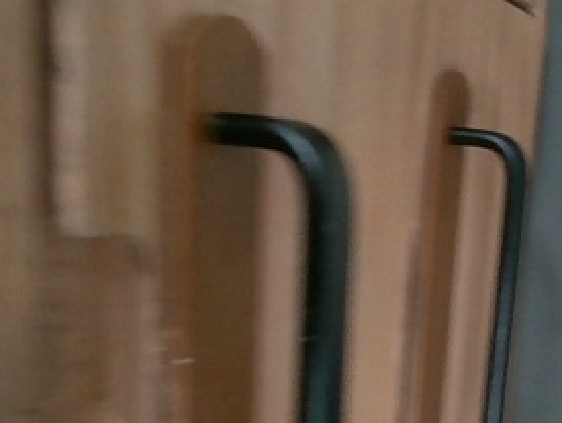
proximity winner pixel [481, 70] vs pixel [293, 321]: Pixel [293, 321]
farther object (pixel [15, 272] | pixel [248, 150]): Pixel [248, 150]
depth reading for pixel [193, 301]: 18 cm
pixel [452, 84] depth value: 31 cm
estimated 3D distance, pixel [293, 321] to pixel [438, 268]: 11 cm
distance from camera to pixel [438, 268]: 31 cm
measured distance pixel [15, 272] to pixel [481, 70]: 24 cm
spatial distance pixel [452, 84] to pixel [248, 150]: 14 cm
